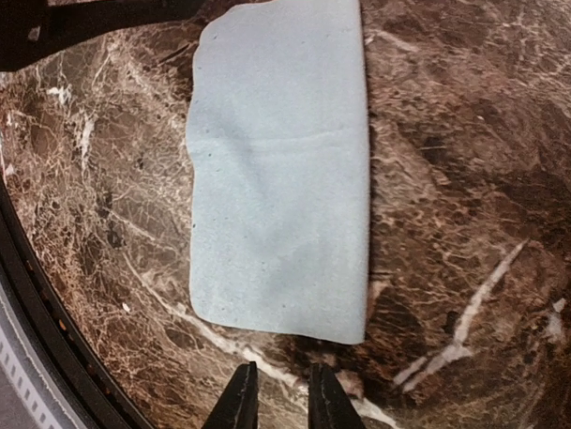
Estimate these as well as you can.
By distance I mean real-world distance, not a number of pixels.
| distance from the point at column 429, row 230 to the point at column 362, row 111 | 4.8 centimeters. |
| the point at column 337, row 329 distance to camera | 10.5 centimeters. |
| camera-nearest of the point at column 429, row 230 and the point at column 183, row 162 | The point at column 429, row 230. |
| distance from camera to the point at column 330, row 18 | 11.1 centimeters. |
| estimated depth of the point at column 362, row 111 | 10.8 centimeters. |
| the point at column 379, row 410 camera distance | 10.5 centimeters. |
